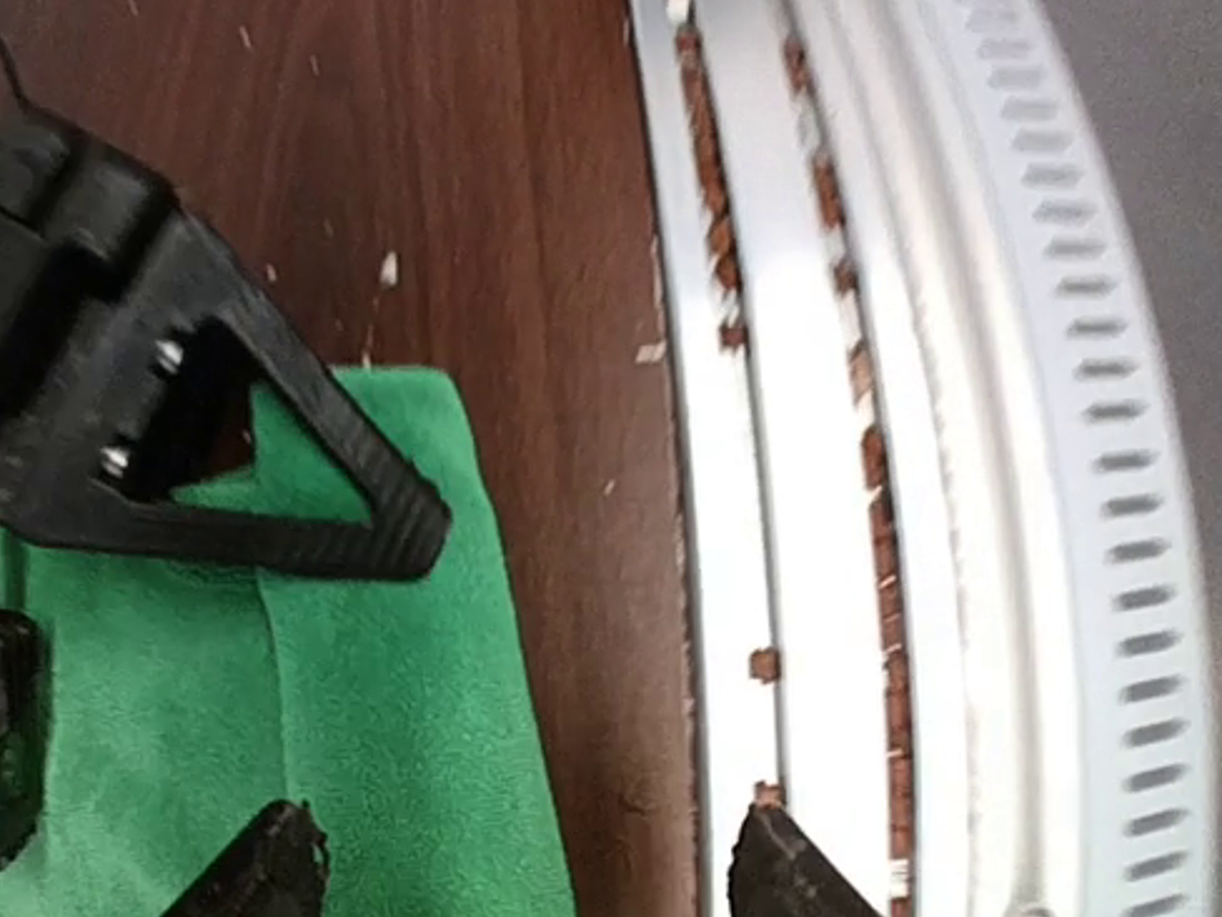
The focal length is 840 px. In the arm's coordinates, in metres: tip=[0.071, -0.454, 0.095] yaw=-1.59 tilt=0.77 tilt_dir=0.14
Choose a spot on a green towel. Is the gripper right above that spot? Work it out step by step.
Green towel: pixel (216, 690)
Where the gripper would land: (579, 782)
Gap right in the picture: about -0.077 m
Gap up in the picture: about 0.018 m
Picture right, in the arm's axes = (cos(yaw), sin(yaw)) = (cos(-1.59), sin(-1.59)) = (-0.019, -1.000)
Picture up, in the arm's axes = (-sin(yaw), cos(yaw)) = (1.000, -0.019)
Move = gap right * picture right + gap up * picture up = -0.077 * (-0.019, -1.000) + 0.018 * (1.000, -0.019) = (0.019, 0.077) m
Target = tip + move = (0.071, -0.454) + (0.019, 0.077) = (0.090, -0.377) m
Distance to move = sqrt(0.019^2 + 0.077^2) = 0.079 m
Lined up (within 0.02 m)? 0.079 >= 0.02, so no
